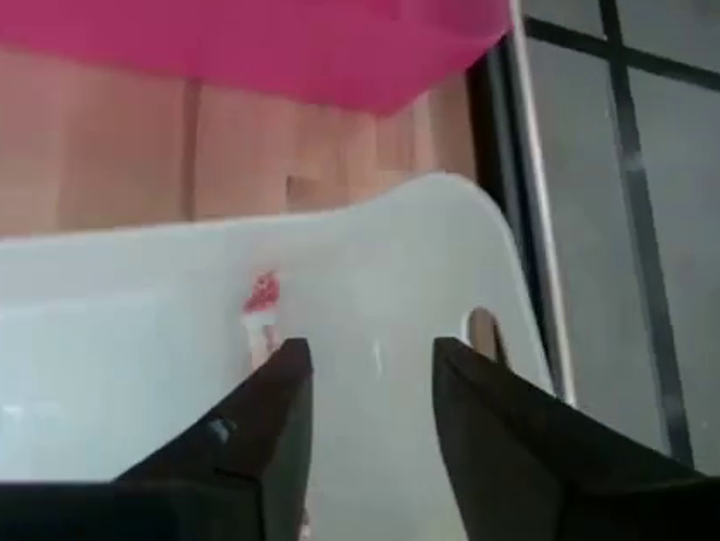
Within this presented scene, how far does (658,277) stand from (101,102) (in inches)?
60.77

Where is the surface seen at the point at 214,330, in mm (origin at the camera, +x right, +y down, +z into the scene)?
(-54, 22, 206)

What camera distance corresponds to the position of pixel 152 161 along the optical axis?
0.729 ft

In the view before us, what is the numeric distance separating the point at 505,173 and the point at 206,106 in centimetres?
14.1

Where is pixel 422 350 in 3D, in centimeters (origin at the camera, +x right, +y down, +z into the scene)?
(2.3, 3.0, 21.1)

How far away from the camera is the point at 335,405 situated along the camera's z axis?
0.218 meters

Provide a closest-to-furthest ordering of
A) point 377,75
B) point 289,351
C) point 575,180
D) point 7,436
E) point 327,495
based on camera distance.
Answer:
point 289,351 < point 7,436 < point 327,495 < point 377,75 < point 575,180

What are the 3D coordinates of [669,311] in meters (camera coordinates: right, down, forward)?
(0.791, 0.107, 1.473)

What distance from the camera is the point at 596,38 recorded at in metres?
1.648

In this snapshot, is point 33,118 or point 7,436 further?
point 33,118

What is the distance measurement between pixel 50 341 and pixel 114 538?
0.177 m

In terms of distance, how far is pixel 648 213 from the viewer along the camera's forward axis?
5.037ft

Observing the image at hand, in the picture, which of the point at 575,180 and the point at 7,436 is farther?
the point at 575,180

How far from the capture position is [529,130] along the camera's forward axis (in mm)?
288

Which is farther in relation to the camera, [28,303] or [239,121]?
[239,121]

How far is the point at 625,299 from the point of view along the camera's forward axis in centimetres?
142.2

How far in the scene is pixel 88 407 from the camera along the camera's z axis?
18.5cm

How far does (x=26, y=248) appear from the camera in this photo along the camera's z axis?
14.5 cm

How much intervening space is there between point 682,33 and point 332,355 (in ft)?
6.717

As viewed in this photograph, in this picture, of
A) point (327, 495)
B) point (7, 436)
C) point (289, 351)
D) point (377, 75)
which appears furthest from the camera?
point (377, 75)

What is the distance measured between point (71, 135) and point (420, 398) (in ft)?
0.552

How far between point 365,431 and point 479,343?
0.059m

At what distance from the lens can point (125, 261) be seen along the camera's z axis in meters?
0.168
